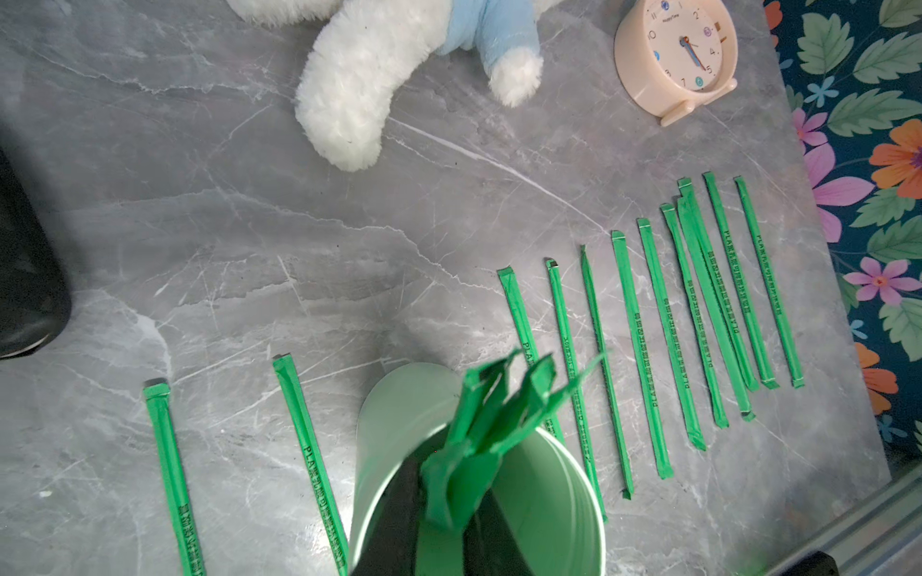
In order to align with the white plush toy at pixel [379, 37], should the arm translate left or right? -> I'd say left.
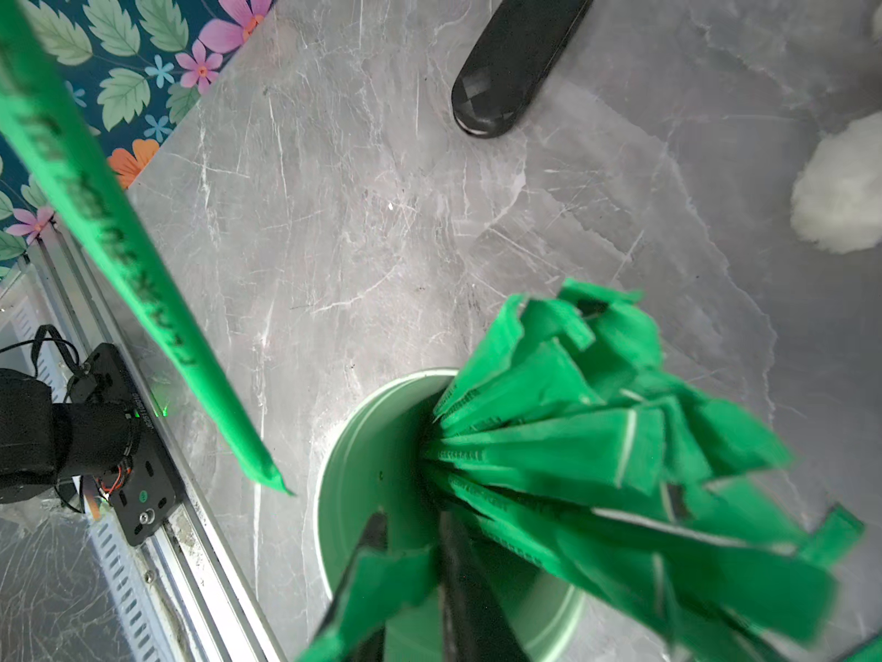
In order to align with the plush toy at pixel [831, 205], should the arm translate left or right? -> I'd say right.
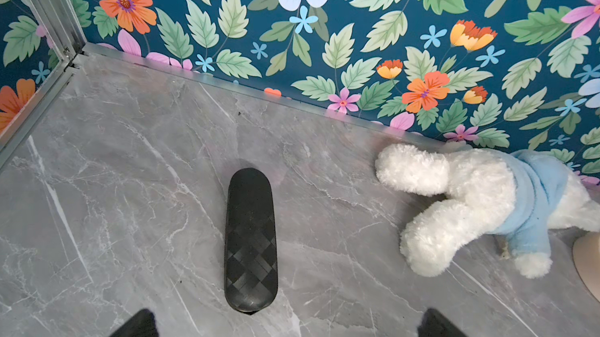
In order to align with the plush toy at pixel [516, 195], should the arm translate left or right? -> I'd say right.
